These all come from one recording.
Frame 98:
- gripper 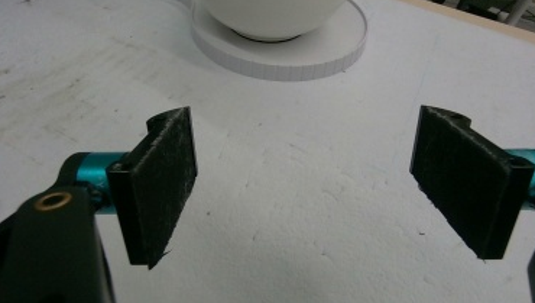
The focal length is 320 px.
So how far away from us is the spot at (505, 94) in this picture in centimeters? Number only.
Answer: 25.7
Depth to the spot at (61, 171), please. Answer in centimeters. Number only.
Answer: 8.4
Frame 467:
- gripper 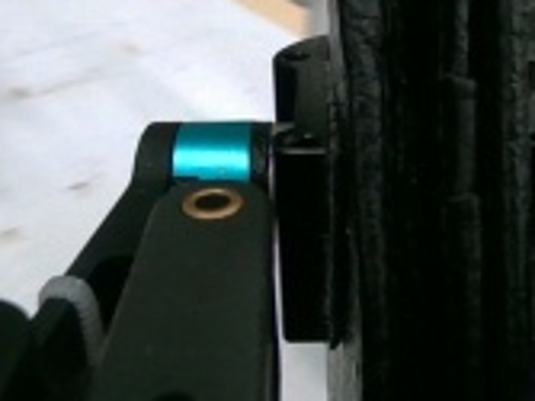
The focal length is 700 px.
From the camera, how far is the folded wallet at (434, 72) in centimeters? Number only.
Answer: 7.3
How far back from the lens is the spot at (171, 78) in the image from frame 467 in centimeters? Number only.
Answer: 53.7
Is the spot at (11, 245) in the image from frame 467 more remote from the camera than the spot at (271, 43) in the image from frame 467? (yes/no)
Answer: no
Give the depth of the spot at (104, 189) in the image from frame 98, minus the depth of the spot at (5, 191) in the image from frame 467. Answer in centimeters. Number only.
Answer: -34.8
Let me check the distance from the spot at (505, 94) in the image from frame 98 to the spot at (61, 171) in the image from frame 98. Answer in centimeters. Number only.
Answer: 31.3
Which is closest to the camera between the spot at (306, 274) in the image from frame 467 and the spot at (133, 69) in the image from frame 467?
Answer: spot at (306, 274) in the image from frame 467
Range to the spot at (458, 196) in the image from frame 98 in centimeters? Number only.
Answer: 8.7
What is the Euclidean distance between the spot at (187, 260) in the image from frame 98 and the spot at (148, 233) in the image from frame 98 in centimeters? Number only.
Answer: 9.0
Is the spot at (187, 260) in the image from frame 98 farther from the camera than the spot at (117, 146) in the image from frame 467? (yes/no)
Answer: no
